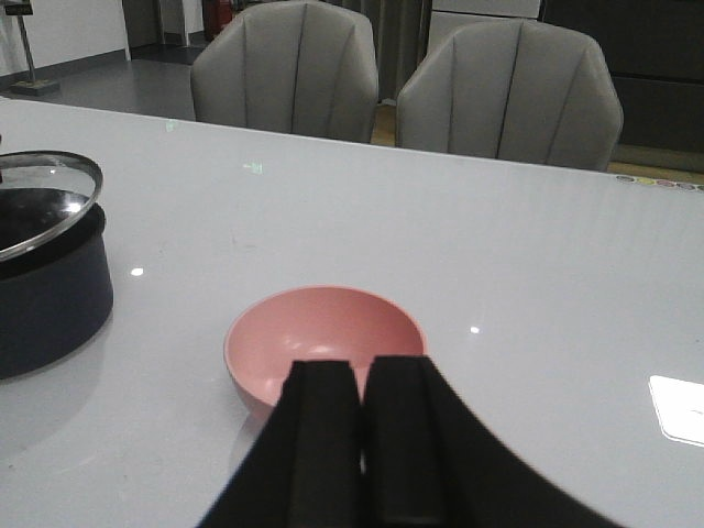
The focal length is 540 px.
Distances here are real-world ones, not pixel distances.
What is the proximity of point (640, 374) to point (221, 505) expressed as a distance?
447 mm

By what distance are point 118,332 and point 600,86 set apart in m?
1.071

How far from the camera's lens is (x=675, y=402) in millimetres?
411

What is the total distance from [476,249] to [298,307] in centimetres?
27.4

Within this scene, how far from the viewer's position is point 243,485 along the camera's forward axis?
0.076 m

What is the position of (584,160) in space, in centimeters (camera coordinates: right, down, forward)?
(50.2, -19.4, 116.3)

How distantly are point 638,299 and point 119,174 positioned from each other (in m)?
0.653

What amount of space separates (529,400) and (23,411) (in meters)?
0.357

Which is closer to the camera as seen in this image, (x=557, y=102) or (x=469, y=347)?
(x=469, y=347)

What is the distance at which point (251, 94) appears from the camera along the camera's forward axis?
1.425 metres

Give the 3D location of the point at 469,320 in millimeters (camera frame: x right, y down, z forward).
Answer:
(108, 63, 489)

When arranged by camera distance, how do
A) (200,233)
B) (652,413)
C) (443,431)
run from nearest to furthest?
(443,431)
(652,413)
(200,233)

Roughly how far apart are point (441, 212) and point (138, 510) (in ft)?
1.599

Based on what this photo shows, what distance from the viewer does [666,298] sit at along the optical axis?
537mm

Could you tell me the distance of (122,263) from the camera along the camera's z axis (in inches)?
21.34

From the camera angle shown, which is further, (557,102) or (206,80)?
(206,80)

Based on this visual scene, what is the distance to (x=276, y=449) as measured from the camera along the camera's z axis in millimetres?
84

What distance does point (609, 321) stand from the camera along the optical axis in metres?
0.497

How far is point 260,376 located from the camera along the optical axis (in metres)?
0.385

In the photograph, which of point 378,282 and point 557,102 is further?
point 557,102

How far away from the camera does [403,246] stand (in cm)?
60.6

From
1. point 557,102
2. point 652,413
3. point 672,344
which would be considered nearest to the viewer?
point 652,413

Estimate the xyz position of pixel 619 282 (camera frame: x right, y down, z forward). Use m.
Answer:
(0.278, 0.032, 0.560)
